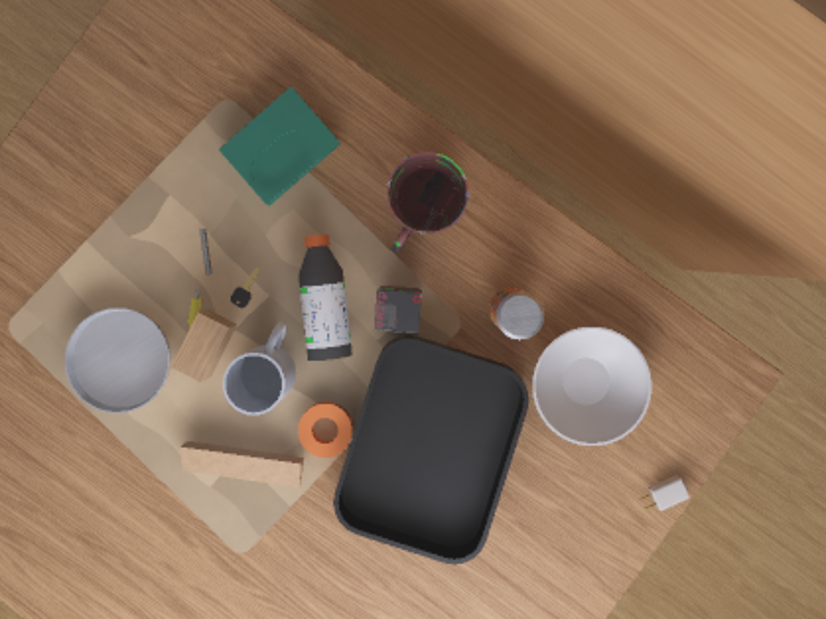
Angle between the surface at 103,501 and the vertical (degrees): 90°
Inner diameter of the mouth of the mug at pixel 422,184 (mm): 88 millimeters
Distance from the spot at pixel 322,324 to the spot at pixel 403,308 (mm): 121 millimeters
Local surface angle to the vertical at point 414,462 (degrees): 90°
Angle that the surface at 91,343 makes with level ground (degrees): 0°
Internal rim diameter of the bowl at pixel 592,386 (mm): 135 millimeters
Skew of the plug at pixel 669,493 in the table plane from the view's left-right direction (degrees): 24°
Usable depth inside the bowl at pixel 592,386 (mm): 44 millimeters
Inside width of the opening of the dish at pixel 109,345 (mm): 124 millimeters
